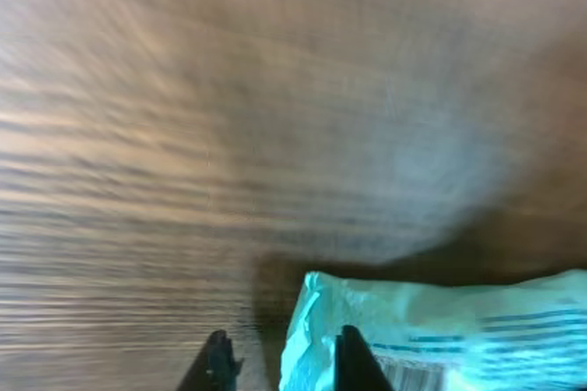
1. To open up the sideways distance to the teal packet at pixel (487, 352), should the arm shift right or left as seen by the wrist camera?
Left.
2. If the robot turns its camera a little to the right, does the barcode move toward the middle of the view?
Yes.
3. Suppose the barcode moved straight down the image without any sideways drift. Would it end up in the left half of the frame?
No.
